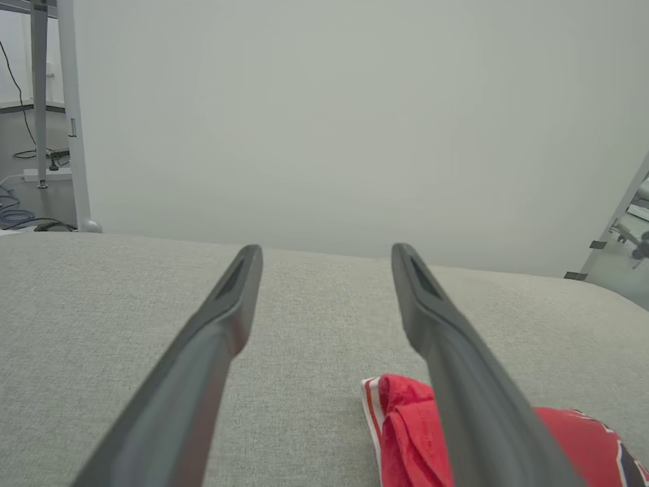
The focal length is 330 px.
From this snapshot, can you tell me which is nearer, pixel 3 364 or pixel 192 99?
pixel 3 364

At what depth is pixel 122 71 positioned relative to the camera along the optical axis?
1.881 ft

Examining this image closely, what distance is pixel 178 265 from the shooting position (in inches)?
16.16

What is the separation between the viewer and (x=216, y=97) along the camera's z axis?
0.606 metres

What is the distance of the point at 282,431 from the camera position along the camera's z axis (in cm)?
24.8

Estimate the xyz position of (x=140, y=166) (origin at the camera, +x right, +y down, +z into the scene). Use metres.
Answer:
(-0.376, -0.160, 0.659)

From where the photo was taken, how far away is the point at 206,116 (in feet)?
2.038

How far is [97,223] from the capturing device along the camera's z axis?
0.713 metres

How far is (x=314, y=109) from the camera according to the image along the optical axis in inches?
24.72

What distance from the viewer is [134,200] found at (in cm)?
69.3

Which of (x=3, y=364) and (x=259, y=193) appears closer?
(x=3, y=364)

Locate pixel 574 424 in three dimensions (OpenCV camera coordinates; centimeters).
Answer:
(17.1, 12.4, 22.7)

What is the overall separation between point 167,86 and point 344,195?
0.403 m

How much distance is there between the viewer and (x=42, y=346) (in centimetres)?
26.7

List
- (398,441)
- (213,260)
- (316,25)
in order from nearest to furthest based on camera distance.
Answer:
(398,441)
(213,260)
(316,25)

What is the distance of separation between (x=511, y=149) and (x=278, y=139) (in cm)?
48.4

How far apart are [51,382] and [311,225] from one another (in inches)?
21.80

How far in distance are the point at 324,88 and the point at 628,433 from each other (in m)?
0.628

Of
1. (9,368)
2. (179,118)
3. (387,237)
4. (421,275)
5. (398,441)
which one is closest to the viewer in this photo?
(421,275)

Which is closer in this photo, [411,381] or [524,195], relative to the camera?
[411,381]

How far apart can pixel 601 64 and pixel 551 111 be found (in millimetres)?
119

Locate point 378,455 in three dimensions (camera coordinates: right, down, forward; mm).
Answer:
(39, 154, 243)
